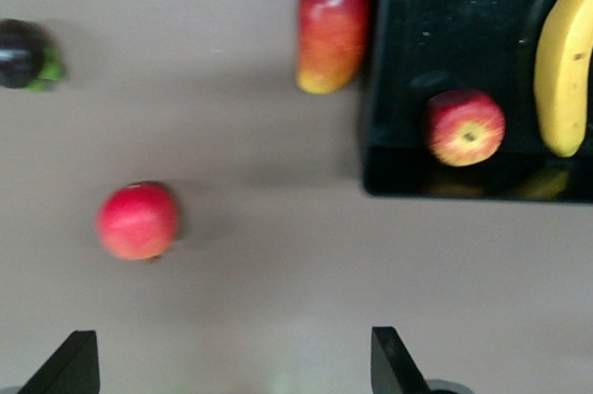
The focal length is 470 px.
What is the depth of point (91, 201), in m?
0.517
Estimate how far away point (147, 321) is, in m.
0.585
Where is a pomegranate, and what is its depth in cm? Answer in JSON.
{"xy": [139, 220], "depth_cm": 45.7}
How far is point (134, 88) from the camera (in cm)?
46.4
